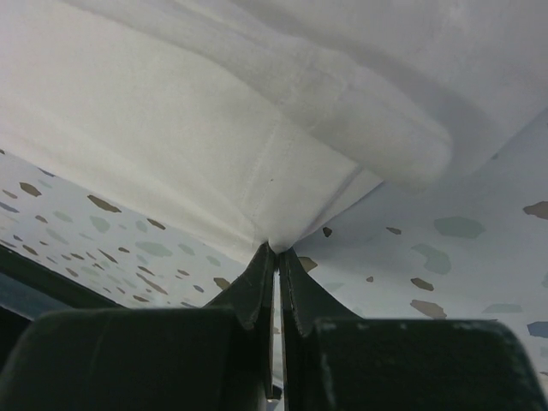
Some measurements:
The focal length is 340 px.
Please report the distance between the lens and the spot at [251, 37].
around 82 millimetres
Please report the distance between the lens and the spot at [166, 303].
around 290 millimetres
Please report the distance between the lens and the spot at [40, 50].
around 110 millimetres
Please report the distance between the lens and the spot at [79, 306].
around 399 millimetres
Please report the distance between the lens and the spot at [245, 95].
around 97 millimetres
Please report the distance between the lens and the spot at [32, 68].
around 118 millimetres
